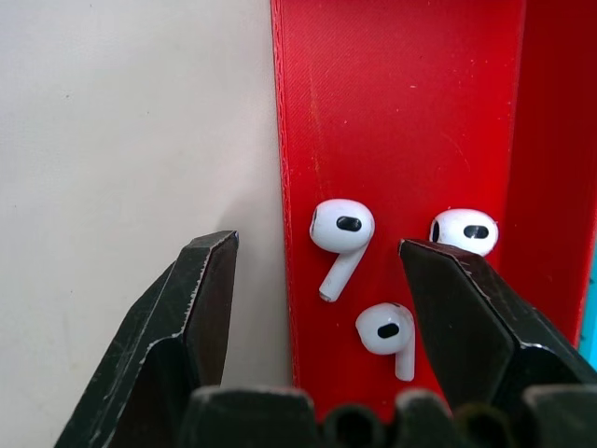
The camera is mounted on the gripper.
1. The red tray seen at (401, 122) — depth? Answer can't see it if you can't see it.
~109 mm.
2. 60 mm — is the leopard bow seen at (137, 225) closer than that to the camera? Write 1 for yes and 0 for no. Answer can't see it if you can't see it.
can't see it
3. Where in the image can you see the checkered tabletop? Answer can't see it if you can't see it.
can't see it
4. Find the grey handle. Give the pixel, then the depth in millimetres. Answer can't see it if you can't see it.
can't see it
